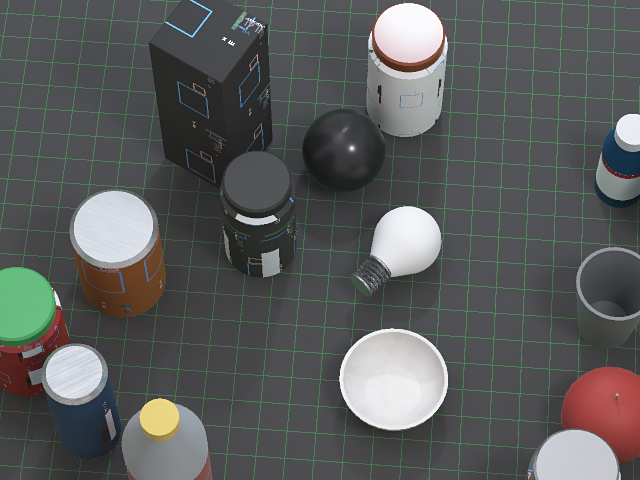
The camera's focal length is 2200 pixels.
How much distance separates the camera from point [247, 252]? Answer in a sentence.

The camera's distance to point [247, 252] comes out to 6.2 ft.

Give me the depth of the bowl at [393, 379]. Answer in a sentence.

From the viewpoint of this photo, the bowl at [393, 379] is 6.2 ft away.

Now determine: the bottle at [166, 444] or point [53, 1], which is farther from the camera? Answer in a sentence.

From the camera's viewpoint, the farther of the bottle at [166, 444] and point [53, 1] is point [53, 1].

How far is point [26, 103] from where the picture was taken? Answer in a sentence.

As far as I can tell, point [26, 103] is 6.6 ft from the camera.

Which is farther out, point [453, 9] or the can at [81, 400]? Answer in a sentence.

When point [453, 9] and the can at [81, 400] are compared by camera distance, the farther is point [453, 9].

